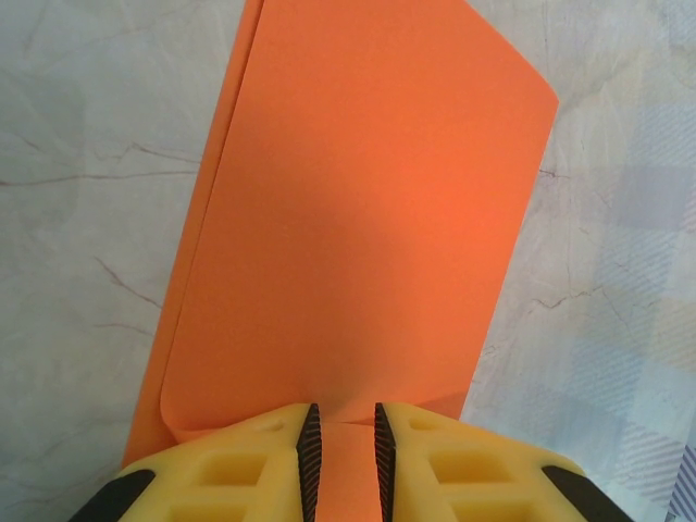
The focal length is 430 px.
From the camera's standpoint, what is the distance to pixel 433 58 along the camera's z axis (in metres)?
0.098

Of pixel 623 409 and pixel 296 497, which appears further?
pixel 623 409

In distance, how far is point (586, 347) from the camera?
0.663ft

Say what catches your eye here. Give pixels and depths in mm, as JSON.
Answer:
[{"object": "folded paper", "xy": [359, 197], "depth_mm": 91}]

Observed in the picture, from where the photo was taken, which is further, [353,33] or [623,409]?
[623,409]

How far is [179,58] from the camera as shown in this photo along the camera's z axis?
0.063 metres

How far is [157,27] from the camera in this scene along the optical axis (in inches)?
2.37

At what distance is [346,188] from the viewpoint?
0.088 meters

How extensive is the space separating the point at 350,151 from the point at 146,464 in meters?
0.066

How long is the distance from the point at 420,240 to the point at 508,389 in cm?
8.3

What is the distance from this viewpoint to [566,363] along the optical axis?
7.39 inches

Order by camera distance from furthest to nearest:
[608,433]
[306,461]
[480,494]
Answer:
[608,433] → [306,461] → [480,494]

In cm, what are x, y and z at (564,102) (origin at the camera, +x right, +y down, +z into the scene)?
(7.5, -5.4, 14.2)

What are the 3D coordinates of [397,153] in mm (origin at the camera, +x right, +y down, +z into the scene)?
(13, -24, 96)

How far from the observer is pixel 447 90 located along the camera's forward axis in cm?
10.3

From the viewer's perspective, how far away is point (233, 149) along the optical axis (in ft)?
0.232

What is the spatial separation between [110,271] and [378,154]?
5.7 centimetres

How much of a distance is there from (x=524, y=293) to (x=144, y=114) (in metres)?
0.132
